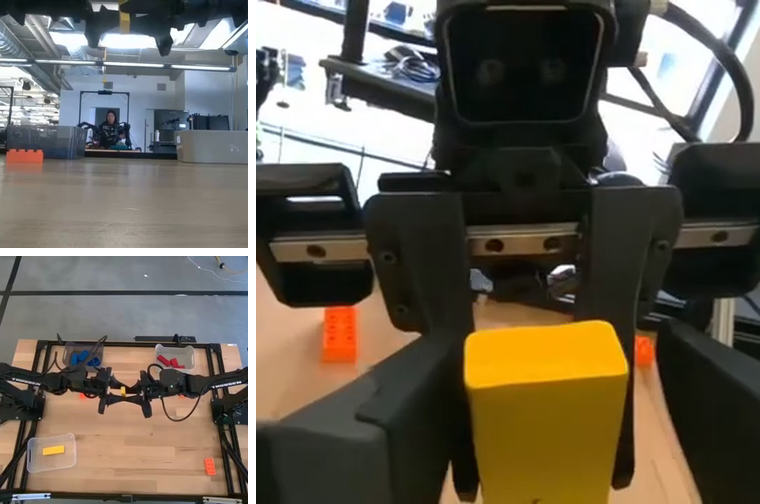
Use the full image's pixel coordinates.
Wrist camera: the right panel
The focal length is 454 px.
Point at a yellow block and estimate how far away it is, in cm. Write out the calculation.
Pixel: (546, 399)
Opposite edges: (470, 412), (623, 412)
Size in pixels = 623 - 470 = 153 px
Physical size ≈ 2.8 cm
Distance from the camera = focal length · physical size / size in pixels = 454 · 2.8 / 153 = 8.3 cm
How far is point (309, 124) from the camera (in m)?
3.031
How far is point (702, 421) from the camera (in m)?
0.082
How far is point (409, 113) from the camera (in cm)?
99.7
